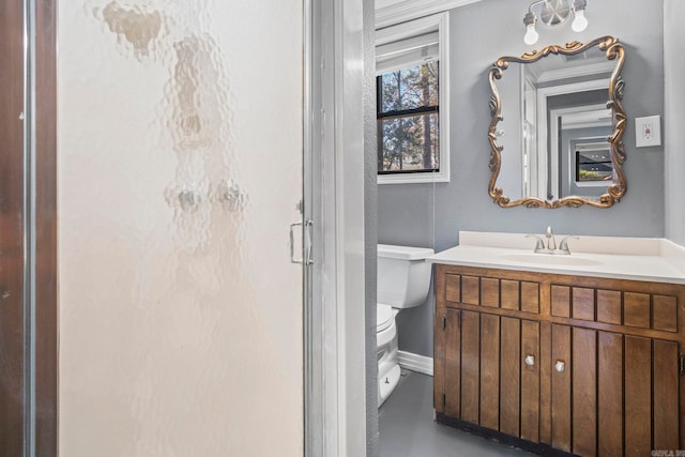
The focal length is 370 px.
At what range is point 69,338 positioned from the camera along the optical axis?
0.40 metres

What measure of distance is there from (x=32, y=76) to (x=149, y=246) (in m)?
0.21

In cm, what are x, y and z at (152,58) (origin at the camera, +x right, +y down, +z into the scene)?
(-24, -22, 48)

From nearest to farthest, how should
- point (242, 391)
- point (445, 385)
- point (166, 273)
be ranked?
point (166, 273)
point (242, 391)
point (445, 385)

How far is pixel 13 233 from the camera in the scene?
0.35 m

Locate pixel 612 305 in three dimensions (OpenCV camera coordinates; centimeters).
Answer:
(98, 28, 135)

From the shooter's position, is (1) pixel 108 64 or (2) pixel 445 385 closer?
(1) pixel 108 64

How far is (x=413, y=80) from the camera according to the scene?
89.5 inches

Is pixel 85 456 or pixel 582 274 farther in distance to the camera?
pixel 582 274

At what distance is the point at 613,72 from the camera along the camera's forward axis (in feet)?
5.71

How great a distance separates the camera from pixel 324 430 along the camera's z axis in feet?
2.56

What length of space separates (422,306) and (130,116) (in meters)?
2.03

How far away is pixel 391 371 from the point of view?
216 cm

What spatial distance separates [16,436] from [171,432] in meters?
0.19

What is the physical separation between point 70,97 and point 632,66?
2.18 metres

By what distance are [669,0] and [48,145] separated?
2237 mm

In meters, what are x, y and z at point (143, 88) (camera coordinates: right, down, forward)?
(-0.25, -0.18, 0.47)

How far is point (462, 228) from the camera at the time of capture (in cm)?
217

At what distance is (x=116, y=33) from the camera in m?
0.43

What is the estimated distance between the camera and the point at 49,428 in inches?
14.9

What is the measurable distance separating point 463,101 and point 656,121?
0.88 metres

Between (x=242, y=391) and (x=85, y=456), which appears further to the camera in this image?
(x=242, y=391)

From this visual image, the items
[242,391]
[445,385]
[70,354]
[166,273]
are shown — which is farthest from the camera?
[445,385]
